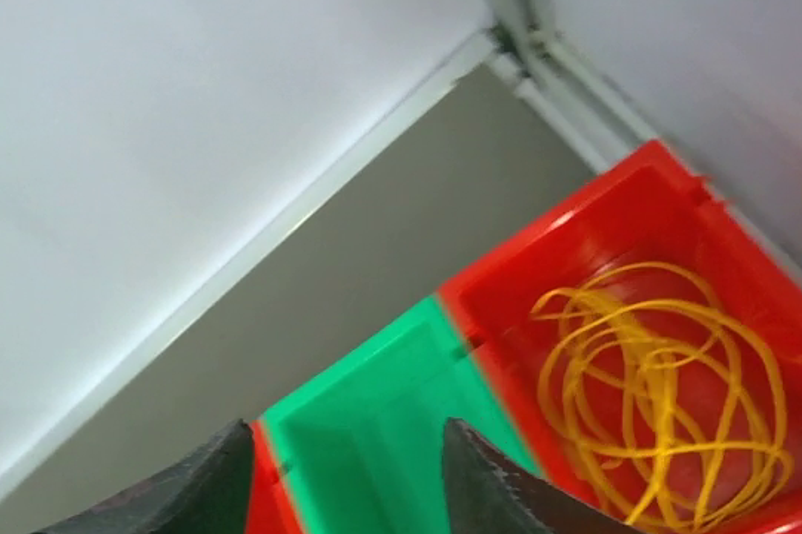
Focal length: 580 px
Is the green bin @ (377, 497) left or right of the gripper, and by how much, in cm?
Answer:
1.4 right
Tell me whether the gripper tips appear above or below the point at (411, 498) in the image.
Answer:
above
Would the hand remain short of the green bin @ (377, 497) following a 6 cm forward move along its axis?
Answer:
yes
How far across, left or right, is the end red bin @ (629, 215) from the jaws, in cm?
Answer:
13.3 right
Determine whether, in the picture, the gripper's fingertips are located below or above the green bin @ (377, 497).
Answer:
above
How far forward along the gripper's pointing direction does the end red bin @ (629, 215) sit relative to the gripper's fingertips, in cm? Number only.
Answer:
14.9
